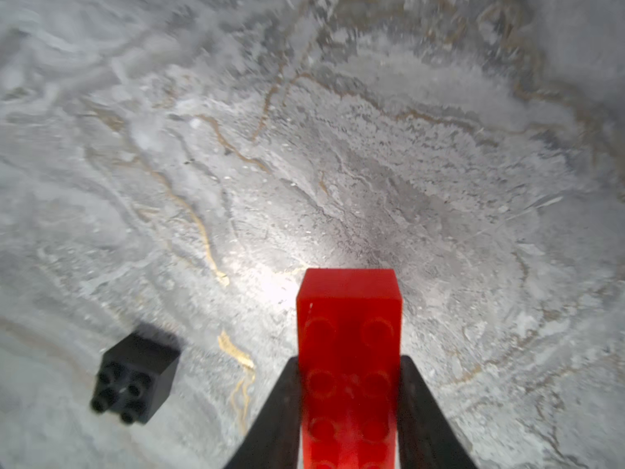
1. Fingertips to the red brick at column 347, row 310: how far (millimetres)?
29
